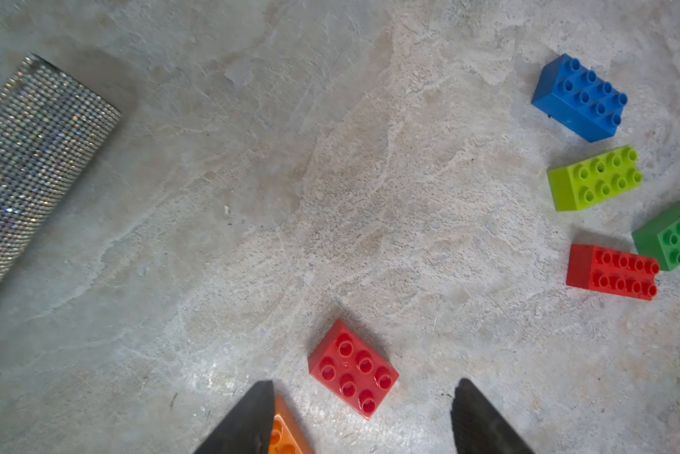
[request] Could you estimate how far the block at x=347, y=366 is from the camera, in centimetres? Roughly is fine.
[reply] ~18 cm
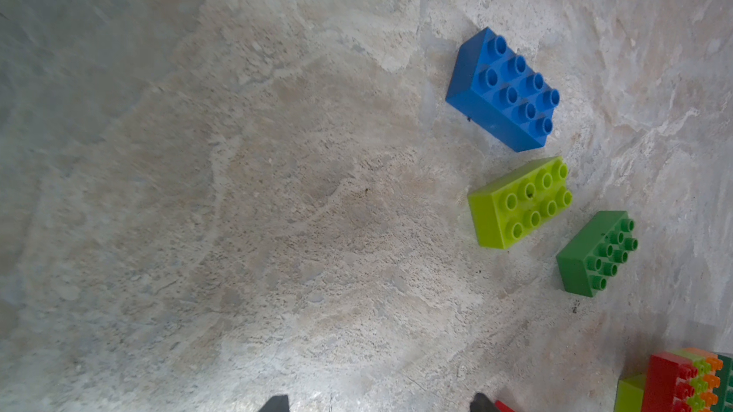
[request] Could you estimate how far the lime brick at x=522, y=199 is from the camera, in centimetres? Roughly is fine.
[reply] ~16 cm
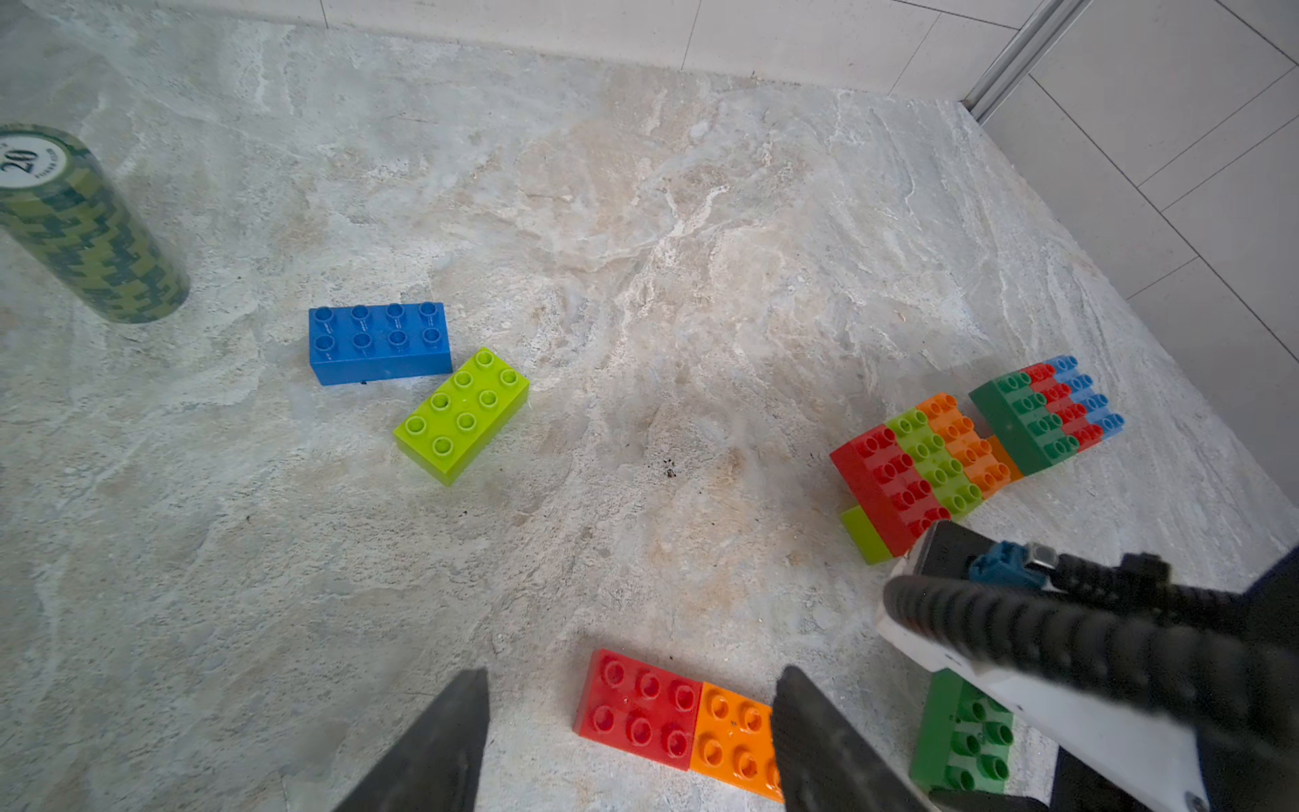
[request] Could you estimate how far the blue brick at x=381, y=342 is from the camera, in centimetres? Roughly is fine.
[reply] ~23 cm
